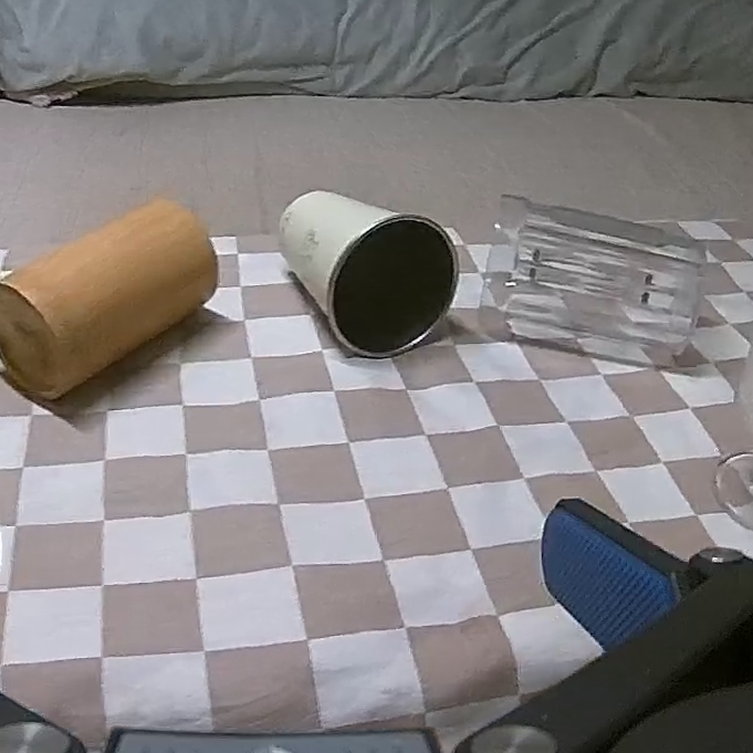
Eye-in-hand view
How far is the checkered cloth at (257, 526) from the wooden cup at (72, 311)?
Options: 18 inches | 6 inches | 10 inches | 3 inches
6 inches
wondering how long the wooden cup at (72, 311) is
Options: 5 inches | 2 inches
5 inches
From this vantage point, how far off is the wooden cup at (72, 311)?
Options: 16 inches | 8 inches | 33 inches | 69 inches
16 inches
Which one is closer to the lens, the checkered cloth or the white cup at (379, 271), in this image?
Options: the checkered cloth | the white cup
the checkered cloth
